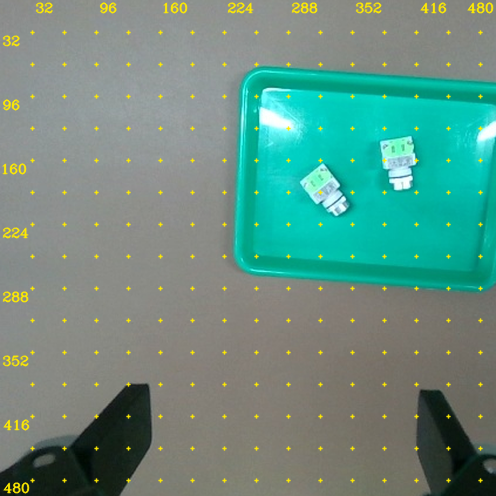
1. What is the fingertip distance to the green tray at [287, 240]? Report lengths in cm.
Around 43.9 centimeters to the green tray at [287, 240].
